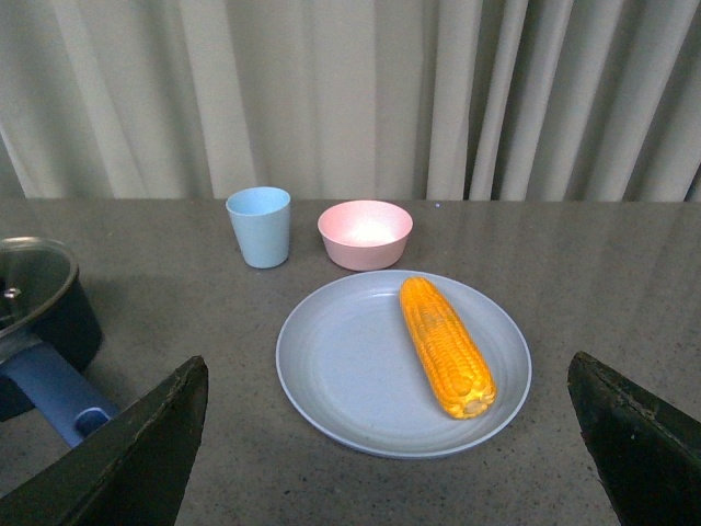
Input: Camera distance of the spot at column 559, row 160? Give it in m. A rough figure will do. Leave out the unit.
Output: 0.68
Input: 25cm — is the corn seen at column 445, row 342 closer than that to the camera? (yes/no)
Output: No.
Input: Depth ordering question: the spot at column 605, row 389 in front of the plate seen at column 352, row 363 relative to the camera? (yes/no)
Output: Yes.
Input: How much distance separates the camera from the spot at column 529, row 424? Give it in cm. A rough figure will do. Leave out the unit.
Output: 36
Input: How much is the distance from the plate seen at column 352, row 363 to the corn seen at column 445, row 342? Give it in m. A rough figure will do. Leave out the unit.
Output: 0.09
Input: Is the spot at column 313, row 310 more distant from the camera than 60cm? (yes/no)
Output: No.
